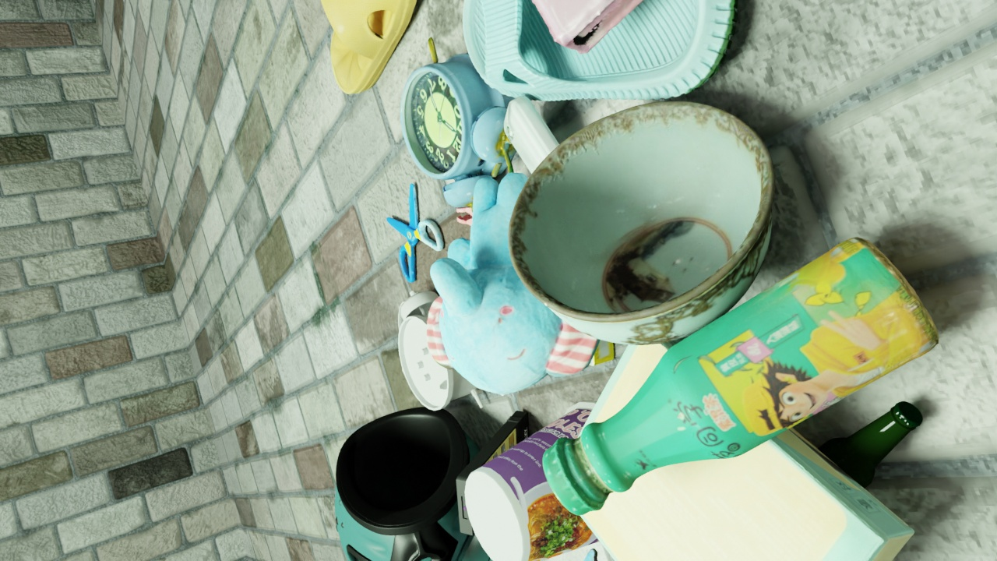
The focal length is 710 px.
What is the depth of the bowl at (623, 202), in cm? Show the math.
Edge pixels: (510, 224), (772, 224)
True span across the view ≈ 16.5 cm
Span in the image = 772 − 510 = 262 px
Distance = focal length × true span / span in the image = 710 × 16.5 / 262 = 44.7 cm
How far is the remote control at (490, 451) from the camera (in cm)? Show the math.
Edge pixels: (525, 411), (460, 530)
True span across the view ≈ 12.7 cm
Span in the image = √((525 − 460)² + (530 − 411)²) = 136 px
Distance = focal length × true span / span in the image = 710 × 12.7 / 136 = 66.3 cm
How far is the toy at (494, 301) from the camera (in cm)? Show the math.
Edge pixels: (479, 178), (563, 375)
True span across the view ≈ 17.3 cm
Span in the image = √((563 − 479)² + (375 − 178)²) = 214 px
Distance = focal length × true span / span in the image = 710 × 17.3 / 214 = 57.4 cm
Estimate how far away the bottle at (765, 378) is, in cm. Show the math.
Edge pixels: (556, 496), (908, 284)
True span across the view ≈ 22.3 cm
Span in the image = √((908 − 556)² + (496 − 284)²) = 411 px
Distance = focal length × true span / span in the image = 710 × 22.3 / 411 = 38.5 cm
